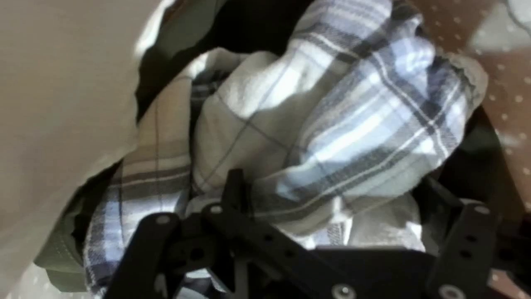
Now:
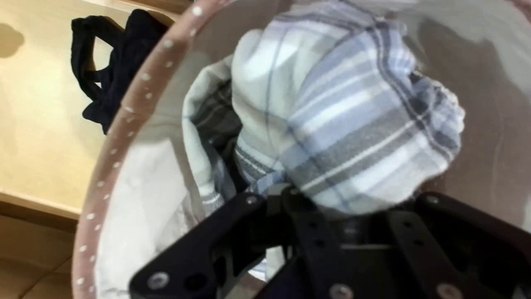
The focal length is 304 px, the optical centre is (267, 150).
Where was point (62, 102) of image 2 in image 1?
out of view
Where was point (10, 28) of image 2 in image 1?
out of view
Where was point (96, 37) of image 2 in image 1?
out of view
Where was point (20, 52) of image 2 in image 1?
out of view
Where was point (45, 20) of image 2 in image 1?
out of view
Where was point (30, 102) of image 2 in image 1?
out of view
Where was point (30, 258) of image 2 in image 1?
out of view
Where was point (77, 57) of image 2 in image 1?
out of view
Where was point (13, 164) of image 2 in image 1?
out of view
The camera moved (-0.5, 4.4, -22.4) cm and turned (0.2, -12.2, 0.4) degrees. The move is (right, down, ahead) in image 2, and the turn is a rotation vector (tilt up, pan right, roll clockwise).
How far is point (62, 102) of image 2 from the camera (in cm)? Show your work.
Match in image 1: out of view, so can't triangulate
Depth by eye ≈ 66.8 cm
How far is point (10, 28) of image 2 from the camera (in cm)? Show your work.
Match in image 1: out of view, so can't triangulate
Depth by eye ≈ 64.3 cm
